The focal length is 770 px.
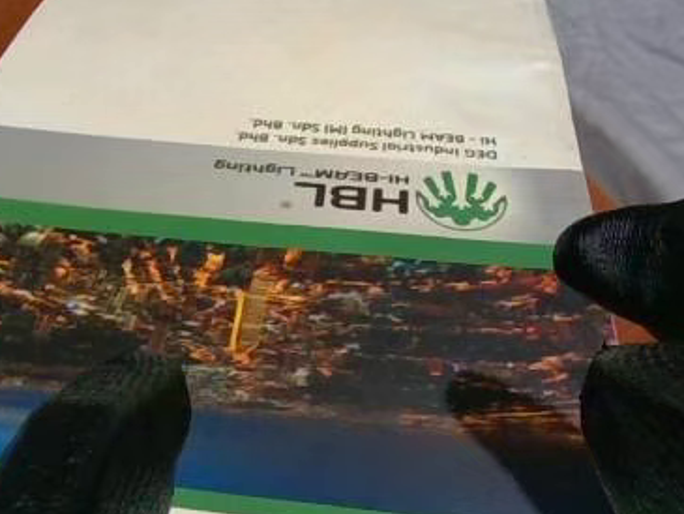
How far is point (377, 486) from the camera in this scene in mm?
165

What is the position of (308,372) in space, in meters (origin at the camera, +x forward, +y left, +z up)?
(0.185, 0.008, -0.028)

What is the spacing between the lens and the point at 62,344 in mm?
186

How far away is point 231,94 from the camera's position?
25.8cm

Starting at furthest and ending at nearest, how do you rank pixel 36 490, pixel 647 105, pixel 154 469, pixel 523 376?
pixel 647 105
pixel 523 376
pixel 154 469
pixel 36 490

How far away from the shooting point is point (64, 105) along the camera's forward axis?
249 mm

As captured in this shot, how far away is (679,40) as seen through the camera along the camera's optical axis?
1.956 ft

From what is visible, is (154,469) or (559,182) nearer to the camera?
(154,469)

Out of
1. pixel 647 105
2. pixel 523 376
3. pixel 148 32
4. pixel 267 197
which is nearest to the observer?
pixel 523 376

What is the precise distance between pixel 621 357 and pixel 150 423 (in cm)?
5.9

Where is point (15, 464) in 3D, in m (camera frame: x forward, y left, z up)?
(0.070, 0.031, -0.020)

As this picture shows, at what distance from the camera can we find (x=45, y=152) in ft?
0.767

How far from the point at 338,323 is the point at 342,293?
0.034 ft

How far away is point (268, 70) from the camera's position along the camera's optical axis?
0.881 ft

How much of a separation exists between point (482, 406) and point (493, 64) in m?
0.149

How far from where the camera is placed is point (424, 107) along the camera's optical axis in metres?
0.261

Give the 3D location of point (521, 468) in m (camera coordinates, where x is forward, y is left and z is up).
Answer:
(0.170, -0.041, -0.048)

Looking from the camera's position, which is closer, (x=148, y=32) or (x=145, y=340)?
(x=145, y=340)

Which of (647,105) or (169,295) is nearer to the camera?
(169,295)

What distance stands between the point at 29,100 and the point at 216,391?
0.132 metres

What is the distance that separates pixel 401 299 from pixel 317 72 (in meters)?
0.104

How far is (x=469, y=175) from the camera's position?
0.781ft

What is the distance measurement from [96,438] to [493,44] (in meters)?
0.254
